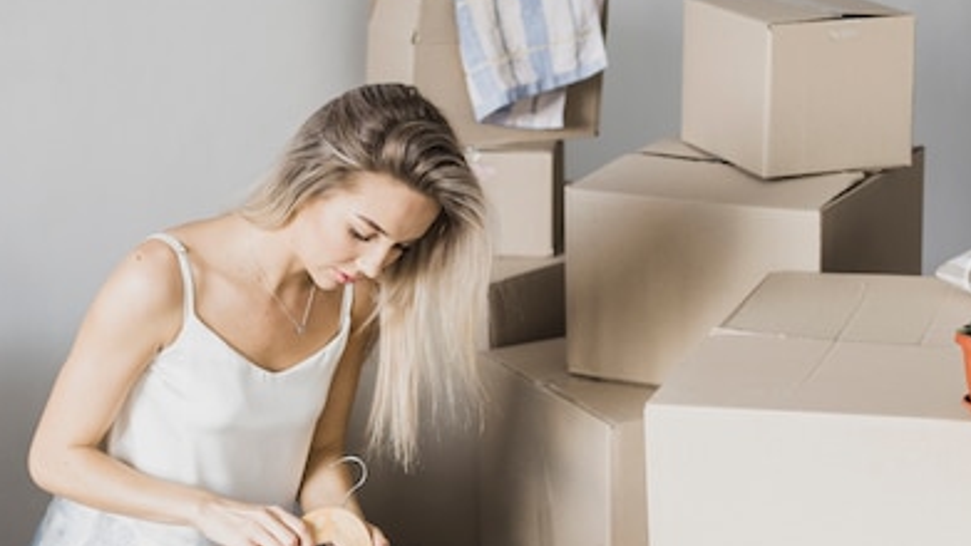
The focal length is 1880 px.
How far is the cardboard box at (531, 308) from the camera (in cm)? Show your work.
Edge pixels: (525, 258), (525, 343)
Real size ≈ 12.1 cm
Size in pixels = 343 − 258 = 85 px
Distance from the camera = focal length × real size / size in pixels = 1880 × 12.1 / 85 = 267.6 cm
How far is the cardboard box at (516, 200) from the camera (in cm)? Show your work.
Edge pixels: (518, 145), (518, 258)
Real size ≈ 16.1 cm
Size in pixels = 258 − 145 = 113 px
Distance from the camera = focal length × real size / size in pixels = 1880 × 16.1 / 113 = 267.9 cm
